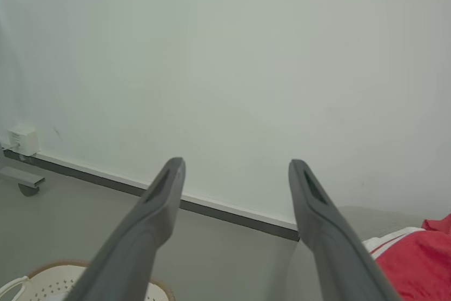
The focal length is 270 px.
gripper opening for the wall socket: 10 cm
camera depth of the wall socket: 93 cm
